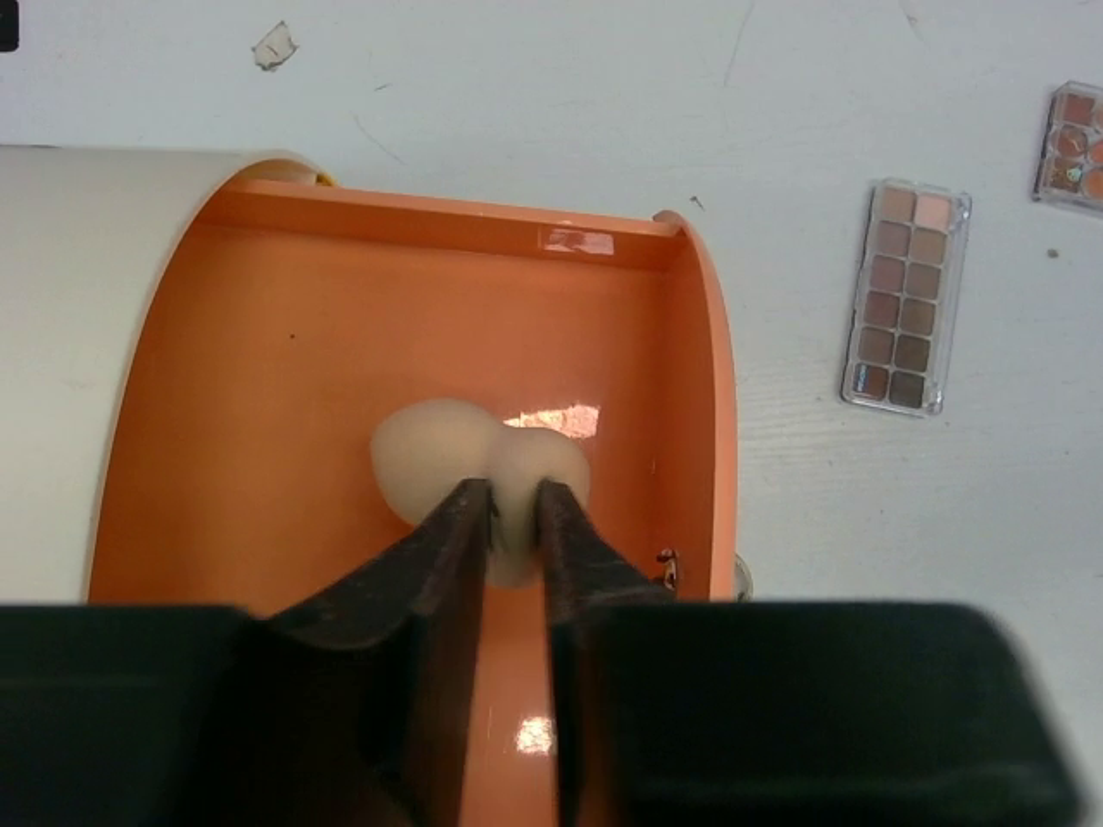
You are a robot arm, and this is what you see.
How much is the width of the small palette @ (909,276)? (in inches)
2.2 in

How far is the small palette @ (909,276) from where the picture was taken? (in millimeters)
378 mm

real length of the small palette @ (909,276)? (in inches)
5.1 in

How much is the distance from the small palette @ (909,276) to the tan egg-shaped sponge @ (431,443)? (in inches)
13.0 in

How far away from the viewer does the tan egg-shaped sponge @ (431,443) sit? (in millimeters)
163 mm

